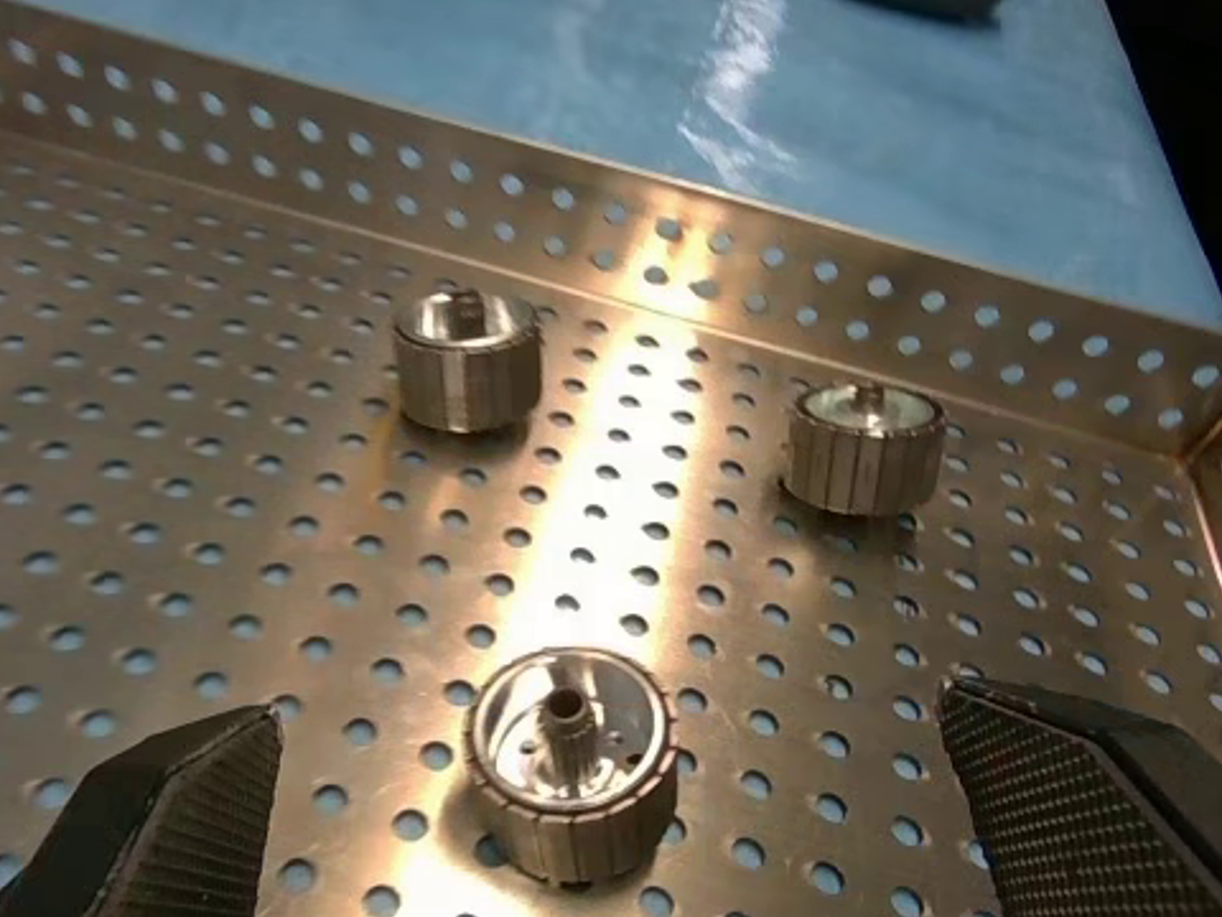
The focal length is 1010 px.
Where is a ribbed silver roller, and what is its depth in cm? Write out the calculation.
Pixel: (864, 441)
Opposite edges: (786, 439), (940, 458)
Size in pixels = sqrt((940 - 786)^2 + (458 - 439)^2) = 155 px
Physical size: about 3.4 cm
Distance = focal length * physical size / size in pixels = 1010 * 3.4 / 155 = 22.2 cm
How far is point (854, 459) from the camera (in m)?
0.22
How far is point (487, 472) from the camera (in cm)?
24.2
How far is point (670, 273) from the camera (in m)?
0.28
